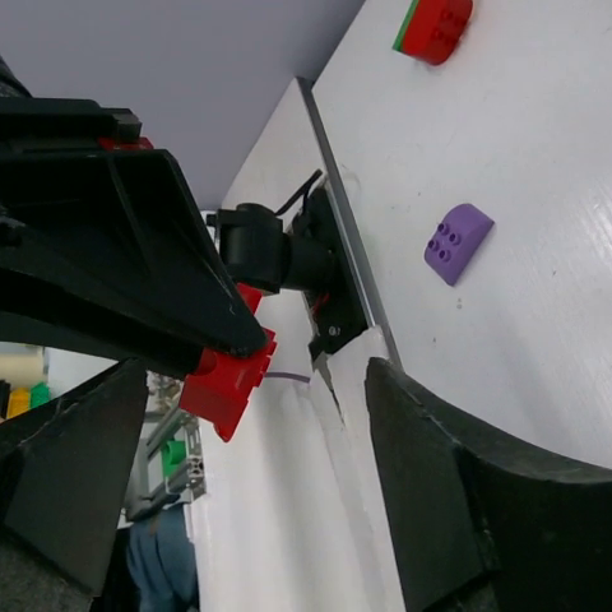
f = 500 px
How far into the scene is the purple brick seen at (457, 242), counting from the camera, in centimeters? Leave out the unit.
39.8

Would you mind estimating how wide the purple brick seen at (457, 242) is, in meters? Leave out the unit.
0.036

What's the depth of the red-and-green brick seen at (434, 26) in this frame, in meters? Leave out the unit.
0.430

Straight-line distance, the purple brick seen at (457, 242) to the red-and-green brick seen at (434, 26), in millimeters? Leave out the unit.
195

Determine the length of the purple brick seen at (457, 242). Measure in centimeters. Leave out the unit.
5.8

